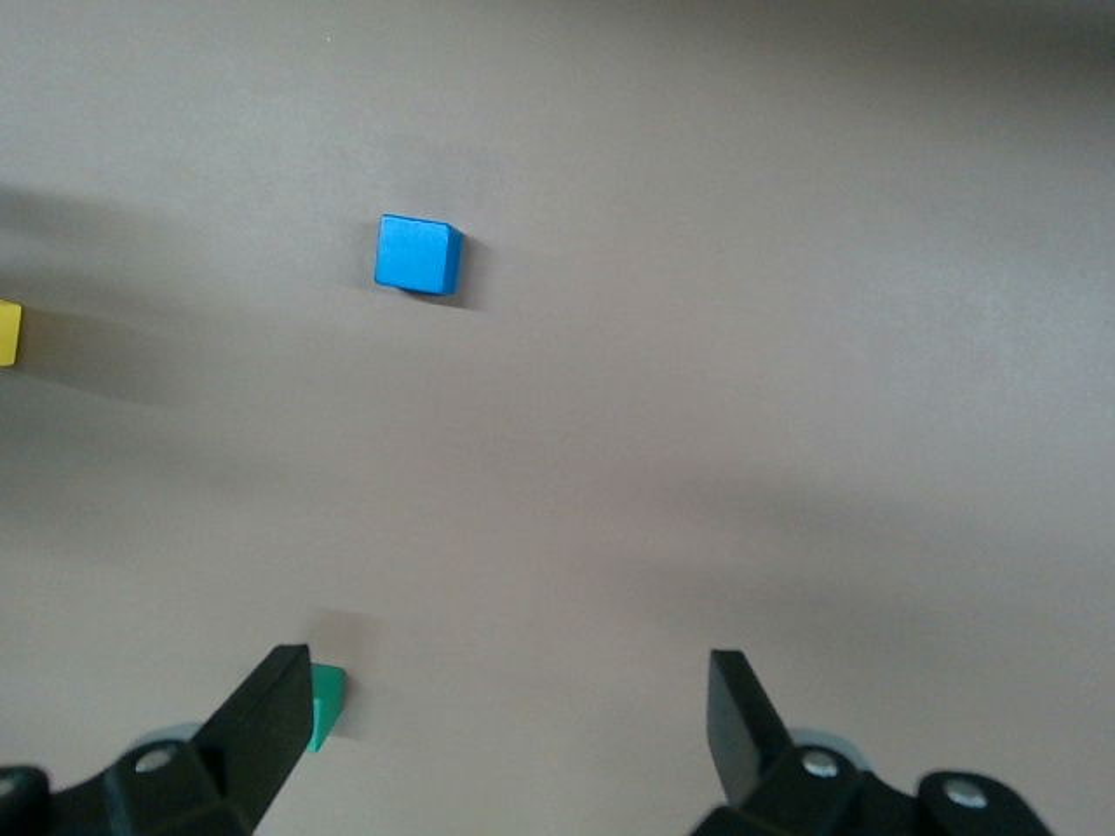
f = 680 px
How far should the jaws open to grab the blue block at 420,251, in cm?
Roughly 5.8 centimetres.

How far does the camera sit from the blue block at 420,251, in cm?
Roughly 47.5 centimetres.

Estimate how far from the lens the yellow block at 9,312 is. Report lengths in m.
Roughly 0.527 metres.

